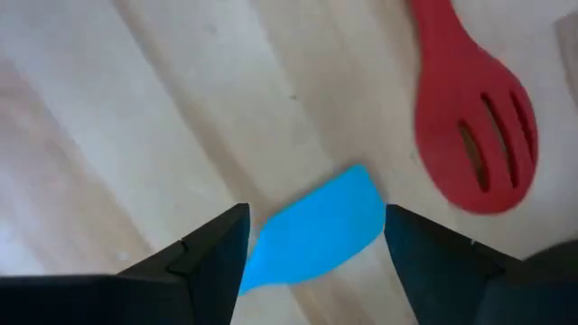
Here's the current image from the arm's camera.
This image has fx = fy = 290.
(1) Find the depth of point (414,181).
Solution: about 5 in
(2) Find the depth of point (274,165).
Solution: about 5 in
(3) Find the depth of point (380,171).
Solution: about 5 in
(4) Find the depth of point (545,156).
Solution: about 6 in
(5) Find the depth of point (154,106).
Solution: about 4 in
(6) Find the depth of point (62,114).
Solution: about 4 in
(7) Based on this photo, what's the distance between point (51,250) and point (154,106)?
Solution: about 3 in
